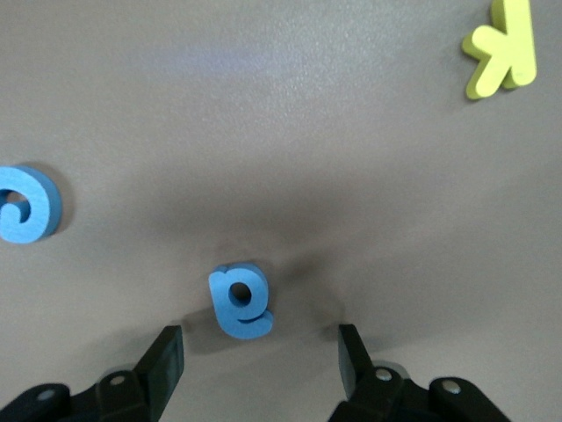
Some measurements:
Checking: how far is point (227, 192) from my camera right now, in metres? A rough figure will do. approx. 0.14 metres
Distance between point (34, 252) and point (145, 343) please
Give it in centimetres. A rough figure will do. approx. 6 centimetres
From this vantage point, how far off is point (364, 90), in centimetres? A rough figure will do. approx. 13 centimetres
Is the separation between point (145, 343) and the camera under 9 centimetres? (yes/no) no
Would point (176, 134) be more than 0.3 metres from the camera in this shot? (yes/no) no
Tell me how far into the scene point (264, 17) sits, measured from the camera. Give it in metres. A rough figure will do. approx. 0.12 metres
